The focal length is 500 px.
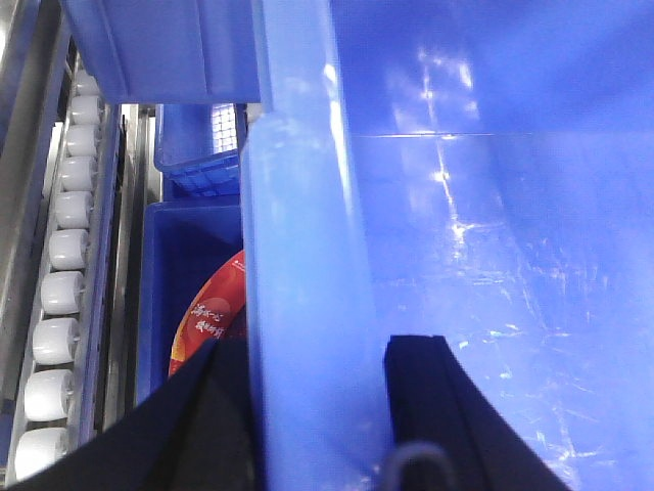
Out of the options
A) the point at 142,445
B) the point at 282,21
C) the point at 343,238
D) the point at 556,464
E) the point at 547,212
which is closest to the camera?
the point at 142,445

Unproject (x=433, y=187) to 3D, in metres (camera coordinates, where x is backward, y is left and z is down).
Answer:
(-0.302, -0.071, -0.021)

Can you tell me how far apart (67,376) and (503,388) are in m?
0.28

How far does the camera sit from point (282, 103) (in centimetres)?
11.7

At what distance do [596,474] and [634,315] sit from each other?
8.8 centimetres

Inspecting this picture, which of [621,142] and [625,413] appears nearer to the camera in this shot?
[625,413]

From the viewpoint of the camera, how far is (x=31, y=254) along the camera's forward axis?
0.40 meters

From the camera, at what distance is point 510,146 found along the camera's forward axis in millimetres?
319

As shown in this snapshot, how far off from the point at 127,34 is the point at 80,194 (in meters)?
0.15

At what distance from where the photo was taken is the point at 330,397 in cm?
8.6

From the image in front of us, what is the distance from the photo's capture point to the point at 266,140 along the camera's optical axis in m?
0.11

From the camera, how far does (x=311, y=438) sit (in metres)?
0.08

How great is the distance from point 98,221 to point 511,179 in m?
0.34

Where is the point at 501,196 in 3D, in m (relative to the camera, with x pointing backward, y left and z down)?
(-0.304, -0.112, -0.016)

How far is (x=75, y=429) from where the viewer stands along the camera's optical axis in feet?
1.11

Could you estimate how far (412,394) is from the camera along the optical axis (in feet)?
0.28

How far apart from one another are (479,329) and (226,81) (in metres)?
0.31

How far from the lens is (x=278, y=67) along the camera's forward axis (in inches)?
4.87

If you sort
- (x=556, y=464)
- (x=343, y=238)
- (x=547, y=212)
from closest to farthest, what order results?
(x=343, y=238)
(x=556, y=464)
(x=547, y=212)

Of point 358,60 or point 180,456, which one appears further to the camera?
point 358,60

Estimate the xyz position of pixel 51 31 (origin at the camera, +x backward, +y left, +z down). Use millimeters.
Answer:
(-516, 265, -194)
